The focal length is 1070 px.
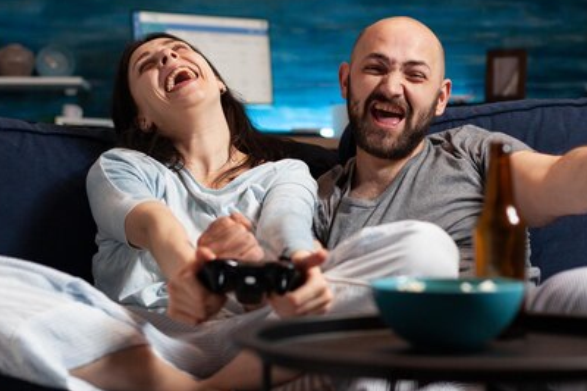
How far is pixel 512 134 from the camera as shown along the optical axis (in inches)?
87.1

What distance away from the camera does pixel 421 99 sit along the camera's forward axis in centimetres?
209

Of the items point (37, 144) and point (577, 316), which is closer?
point (577, 316)

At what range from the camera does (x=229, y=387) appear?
1.68m

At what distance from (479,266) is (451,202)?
0.71 metres

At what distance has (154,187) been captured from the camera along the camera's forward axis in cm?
204

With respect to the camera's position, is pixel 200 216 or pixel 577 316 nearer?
pixel 577 316

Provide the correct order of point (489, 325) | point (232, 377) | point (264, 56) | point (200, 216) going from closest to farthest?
point (489, 325) → point (232, 377) → point (200, 216) → point (264, 56)

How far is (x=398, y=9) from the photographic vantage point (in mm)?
4812

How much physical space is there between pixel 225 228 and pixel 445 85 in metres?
0.76

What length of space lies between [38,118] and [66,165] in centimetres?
266

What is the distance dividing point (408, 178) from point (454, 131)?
0.57 feet

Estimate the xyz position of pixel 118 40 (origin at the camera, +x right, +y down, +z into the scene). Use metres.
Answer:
(-0.77, -0.68, 4.74)

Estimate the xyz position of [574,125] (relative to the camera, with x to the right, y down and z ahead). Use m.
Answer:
(0.58, -0.14, 2.20)

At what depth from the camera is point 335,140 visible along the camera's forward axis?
4.15 m

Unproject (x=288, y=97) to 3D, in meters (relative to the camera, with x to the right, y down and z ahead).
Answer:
(-0.02, -0.43, 4.78)

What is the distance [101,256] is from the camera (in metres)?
2.02

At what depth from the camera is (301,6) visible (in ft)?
15.7

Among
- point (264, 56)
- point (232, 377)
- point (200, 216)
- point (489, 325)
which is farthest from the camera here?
point (264, 56)

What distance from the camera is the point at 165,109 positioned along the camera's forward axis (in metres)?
2.18

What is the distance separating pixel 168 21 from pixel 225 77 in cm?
33

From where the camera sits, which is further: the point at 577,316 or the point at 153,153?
the point at 153,153

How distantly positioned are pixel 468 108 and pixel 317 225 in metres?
0.47
